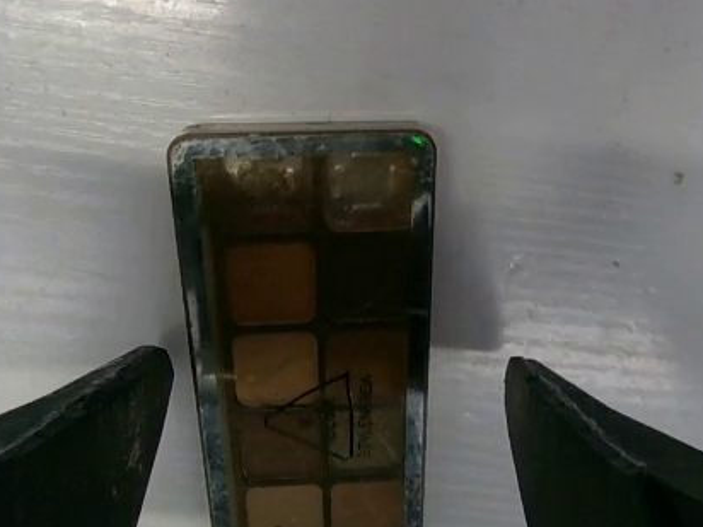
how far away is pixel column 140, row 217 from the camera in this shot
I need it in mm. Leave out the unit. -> 141
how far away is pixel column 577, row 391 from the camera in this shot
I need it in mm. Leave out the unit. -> 117
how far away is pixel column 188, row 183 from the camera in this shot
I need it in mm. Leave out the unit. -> 134
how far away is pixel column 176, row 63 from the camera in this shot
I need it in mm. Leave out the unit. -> 131
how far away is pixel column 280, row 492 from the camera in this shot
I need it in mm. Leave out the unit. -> 162
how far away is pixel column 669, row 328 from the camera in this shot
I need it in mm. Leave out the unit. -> 158
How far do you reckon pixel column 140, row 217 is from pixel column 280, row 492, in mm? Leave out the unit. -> 74
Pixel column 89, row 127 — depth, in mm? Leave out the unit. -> 134
